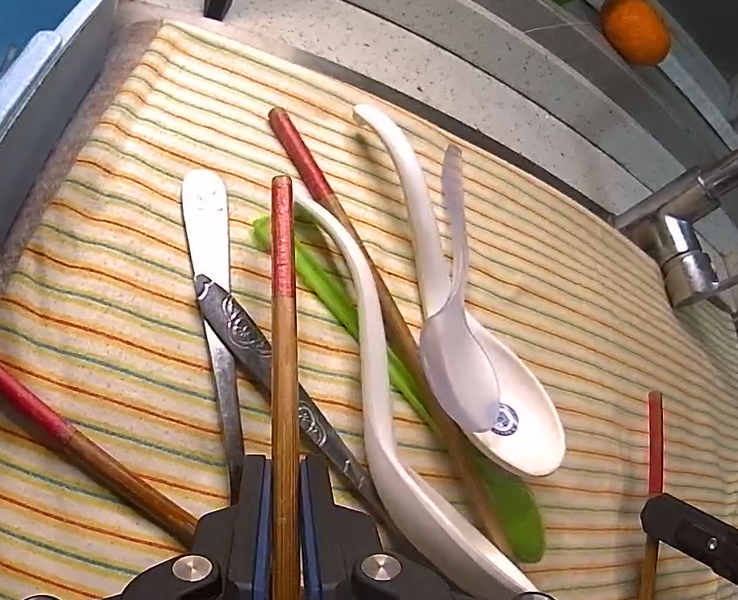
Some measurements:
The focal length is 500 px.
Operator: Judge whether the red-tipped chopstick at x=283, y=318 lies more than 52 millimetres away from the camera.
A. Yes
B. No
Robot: A.
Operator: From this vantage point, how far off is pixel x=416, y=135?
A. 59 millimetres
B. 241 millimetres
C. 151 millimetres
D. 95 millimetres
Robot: B.
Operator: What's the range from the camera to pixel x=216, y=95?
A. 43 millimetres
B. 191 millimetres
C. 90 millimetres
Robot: B.
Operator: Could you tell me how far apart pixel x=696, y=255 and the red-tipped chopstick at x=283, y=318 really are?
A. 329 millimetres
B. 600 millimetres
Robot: A.
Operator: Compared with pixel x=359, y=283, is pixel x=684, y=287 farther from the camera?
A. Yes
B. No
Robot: A.
